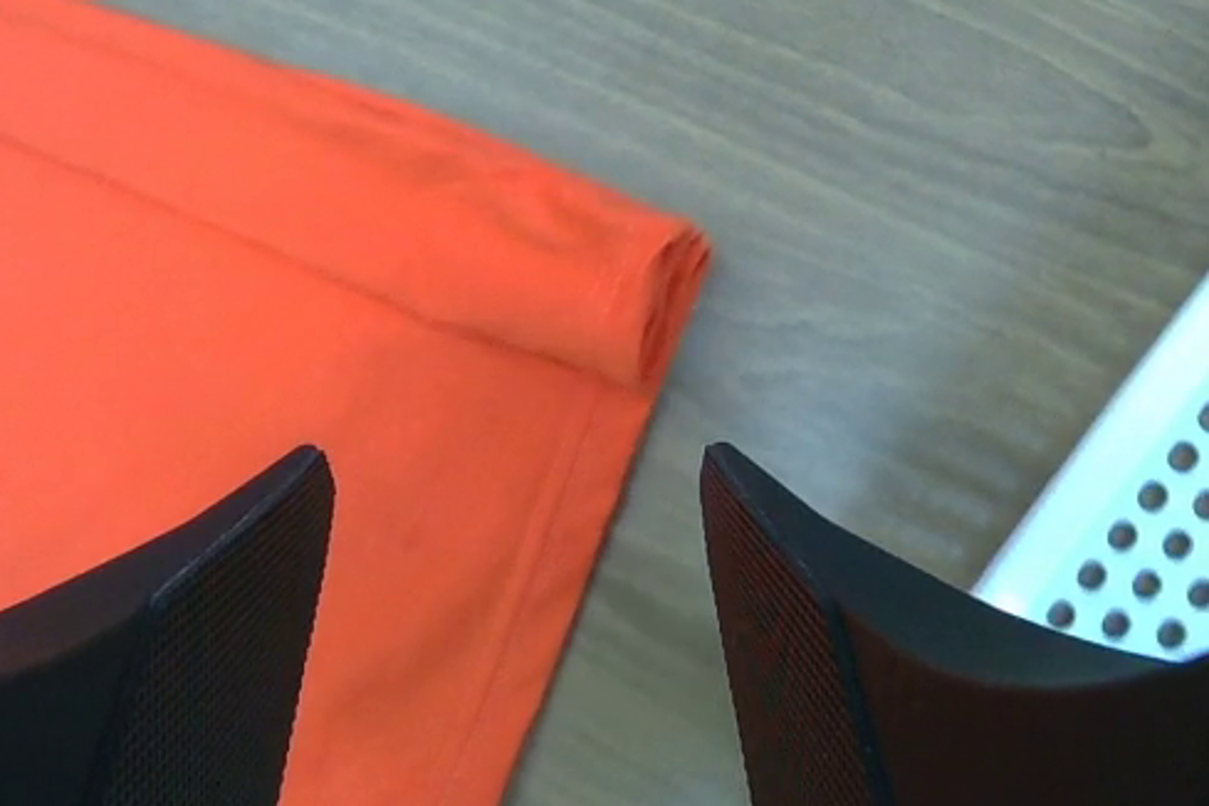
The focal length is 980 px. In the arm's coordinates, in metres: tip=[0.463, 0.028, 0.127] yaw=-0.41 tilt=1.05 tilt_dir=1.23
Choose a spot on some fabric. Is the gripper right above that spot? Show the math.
Fabric: pixel (87, 260)
Spot straight below the gripper: (573, 485)
Offset right in the picture: about -0.140 m
Offset up in the picture: about 0.067 m
Picture right, in the arm's axes = (cos(yaw), sin(yaw)) = (cos(-0.41), sin(-0.41)) = (0.917, -0.399)
Picture up, in the arm's axes = (-sin(yaw), cos(yaw)) = (0.399, 0.917)
Move = offset right * picture right + offset up * picture up = -0.140 * (0.917, -0.399) + 0.067 * (0.399, 0.917) = (-0.102, 0.117) m
Goal = tip + move = (0.463, 0.028) + (-0.102, 0.117) = (0.361, 0.145) m
Length of the move = sqrt((-0.102)^2 + 0.117^2) = 0.155 m
Lined up (within 0.02 m)? 0.155 >= 0.02, so no
